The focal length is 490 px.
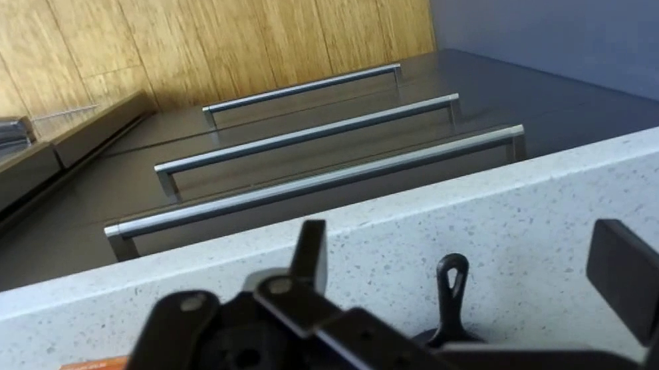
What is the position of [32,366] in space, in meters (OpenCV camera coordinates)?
(-0.187, 0.115, 0.323)

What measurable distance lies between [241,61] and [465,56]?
511 mm

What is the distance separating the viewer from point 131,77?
1.129m

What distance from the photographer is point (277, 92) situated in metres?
0.813

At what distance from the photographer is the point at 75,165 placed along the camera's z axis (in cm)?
72.4

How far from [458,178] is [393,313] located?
0.104m

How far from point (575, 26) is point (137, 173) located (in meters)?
0.569

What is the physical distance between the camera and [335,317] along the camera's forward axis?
0.098m

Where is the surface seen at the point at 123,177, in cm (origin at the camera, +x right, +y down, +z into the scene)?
(-25.6, -0.9, 63.0)

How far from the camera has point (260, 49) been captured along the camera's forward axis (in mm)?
1132

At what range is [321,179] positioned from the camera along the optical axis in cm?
38.1

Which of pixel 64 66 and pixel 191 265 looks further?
pixel 64 66

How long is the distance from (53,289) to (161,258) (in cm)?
6.9

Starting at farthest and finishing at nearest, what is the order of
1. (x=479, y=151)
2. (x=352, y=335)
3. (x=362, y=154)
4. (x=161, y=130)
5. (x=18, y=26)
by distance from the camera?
(x=18, y=26)
(x=161, y=130)
(x=362, y=154)
(x=479, y=151)
(x=352, y=335)

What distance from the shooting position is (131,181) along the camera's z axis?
23.90 inches

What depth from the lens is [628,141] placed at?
33.3cm

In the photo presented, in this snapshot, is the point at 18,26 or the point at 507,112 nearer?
the point at 507,112

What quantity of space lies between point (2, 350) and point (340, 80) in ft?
2.004

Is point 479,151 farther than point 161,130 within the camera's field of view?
No

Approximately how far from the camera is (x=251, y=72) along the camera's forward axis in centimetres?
114.7

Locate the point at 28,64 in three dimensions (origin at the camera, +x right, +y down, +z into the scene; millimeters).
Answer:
(-642, -260, 1100)

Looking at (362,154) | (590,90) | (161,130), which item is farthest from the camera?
(161,130)

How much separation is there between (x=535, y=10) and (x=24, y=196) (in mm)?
691
